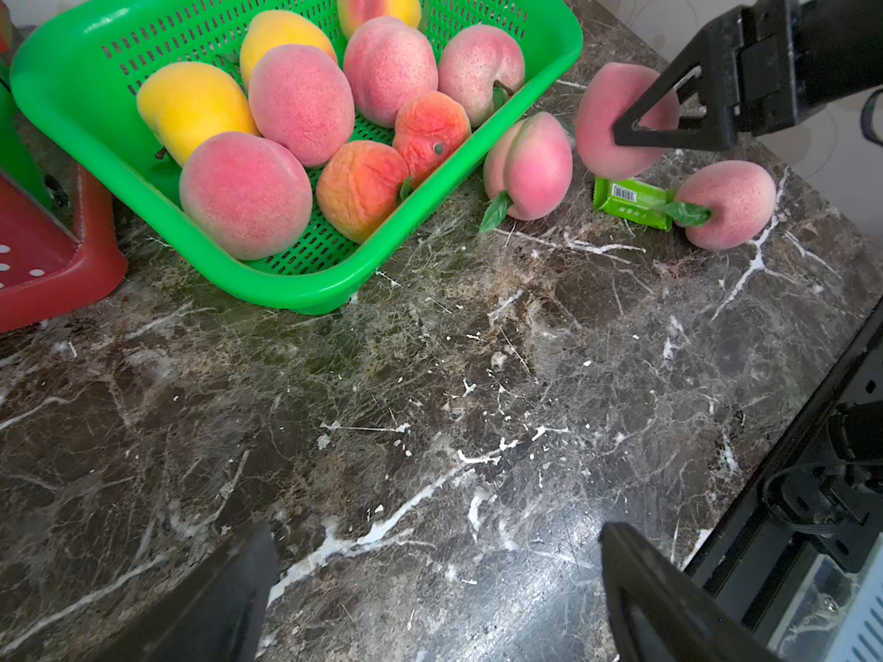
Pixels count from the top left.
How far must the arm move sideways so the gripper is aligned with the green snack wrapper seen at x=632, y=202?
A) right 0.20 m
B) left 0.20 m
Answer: A
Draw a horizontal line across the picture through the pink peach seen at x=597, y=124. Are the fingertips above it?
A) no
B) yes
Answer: A
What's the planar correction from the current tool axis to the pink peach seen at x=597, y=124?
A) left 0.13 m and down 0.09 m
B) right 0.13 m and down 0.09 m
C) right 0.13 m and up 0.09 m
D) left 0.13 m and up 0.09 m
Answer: C
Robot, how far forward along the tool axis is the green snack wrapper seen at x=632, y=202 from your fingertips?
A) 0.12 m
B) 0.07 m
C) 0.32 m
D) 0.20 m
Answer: C
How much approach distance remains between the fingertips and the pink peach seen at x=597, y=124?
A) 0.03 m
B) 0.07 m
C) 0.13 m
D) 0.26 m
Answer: D
